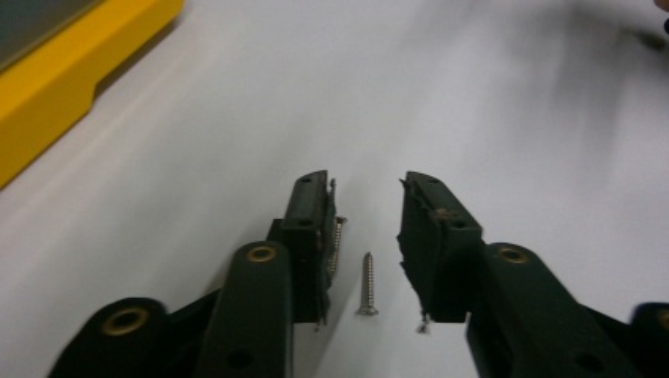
The estimated depth of the small silver screw at [366, 284] from the camera is 5.1 inches.
The distance from the camera to the spot at [668, 128] is 7.8 inches.
Along the camera's viewing axis, the spot at [68, 131] is 5.6 inches out.
From the small silver screw at [366, 284] to the spot at [458, 285] it is 2.3 inches.
Measured point to point, the spot at [371, 103] and the spot at [423, 98] are 1.2 inches apart.
The z-distance from the camera to the spot at [423, 98] is 7.1 inches.
Judging by eye, the spot at [215, 82] is 6.5 inches from the camera.
